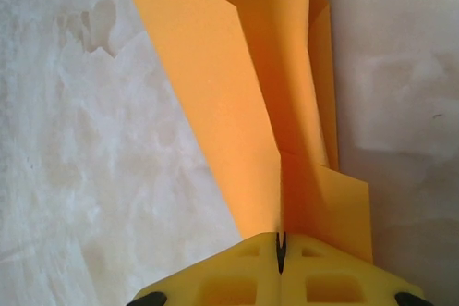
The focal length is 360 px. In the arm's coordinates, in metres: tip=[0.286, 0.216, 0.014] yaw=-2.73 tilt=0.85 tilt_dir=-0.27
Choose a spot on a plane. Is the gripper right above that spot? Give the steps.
Plane: pixel (225, 75)
Where the gripper would land: (295, 248)
Offset right in the picture ≈ -0.016 m
Offset up in the picture ≈ 0.048 m
Picture right, in the arm's axes = (cos(yaw), sin(yaw)) = (cos(-2.73), sin(-2.73)) = (-0.916, -0.400)
Picture up, in the arm's axes = (-sin(yaw), cos(yaw)) = (0.400, -0.916)
Move = offset right × picture right + offset up × picture up = -0.016 × (-0.916, -0.400) + 0.048 × (0.400, -0.916) = (0.034, -0.038) m
Goal = tip + move = (0.286, 0.216) + (0.034, -0.038) = (0.320, 0.178) m
Length of the move = √(0.034² + (-0.038)²) = 0.051 m
Lined up (within 0.02 m)? 0.051 ≥ 0.02, so no
